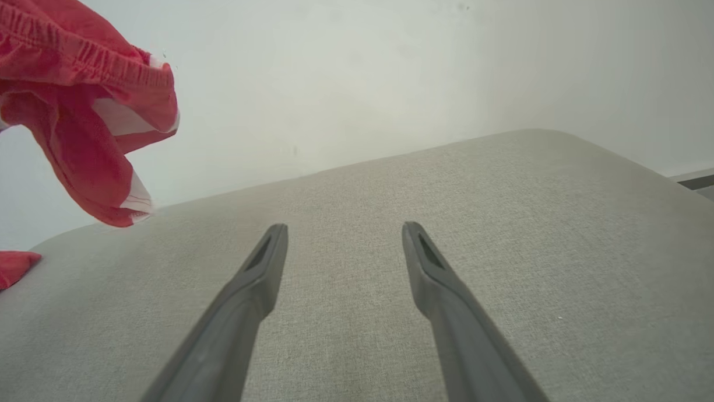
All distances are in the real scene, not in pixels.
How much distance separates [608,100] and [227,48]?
802 millimetres

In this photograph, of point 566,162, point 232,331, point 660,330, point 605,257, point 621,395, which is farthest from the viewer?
point 566,162

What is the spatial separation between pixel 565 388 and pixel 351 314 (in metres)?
0.15

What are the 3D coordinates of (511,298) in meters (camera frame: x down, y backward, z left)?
(0.075, -0.212, -0.120)

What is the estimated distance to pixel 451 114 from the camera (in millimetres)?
629

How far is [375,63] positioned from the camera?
582mm

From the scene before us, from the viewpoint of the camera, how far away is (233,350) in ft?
0.21

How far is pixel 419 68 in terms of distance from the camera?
58.6cm

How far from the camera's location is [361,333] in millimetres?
213

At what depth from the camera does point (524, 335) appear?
0.618ft

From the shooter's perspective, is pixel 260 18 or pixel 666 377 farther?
pixel 260 18

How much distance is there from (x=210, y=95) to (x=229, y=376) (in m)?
0.66

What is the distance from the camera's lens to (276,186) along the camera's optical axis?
0.48 m

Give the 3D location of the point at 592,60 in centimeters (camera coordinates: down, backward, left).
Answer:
(-28.7, -58.1, -48.0)

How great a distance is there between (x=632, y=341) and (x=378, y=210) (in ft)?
0.79

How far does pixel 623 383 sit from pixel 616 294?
6.6cm

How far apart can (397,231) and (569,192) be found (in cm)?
19.2

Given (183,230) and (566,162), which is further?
(183,230)

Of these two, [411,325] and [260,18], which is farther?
[260,18]

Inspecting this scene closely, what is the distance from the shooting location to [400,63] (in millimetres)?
582

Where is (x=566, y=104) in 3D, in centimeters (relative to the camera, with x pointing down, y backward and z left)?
(-21.0, -62.1, -45.5)

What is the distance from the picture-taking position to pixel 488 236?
26.9cm

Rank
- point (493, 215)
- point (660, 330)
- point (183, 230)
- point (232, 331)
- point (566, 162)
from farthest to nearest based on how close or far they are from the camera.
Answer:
point (183, 230) → point (566, 162) → point (493, 215) → point (660, 330) → point (232, 331)
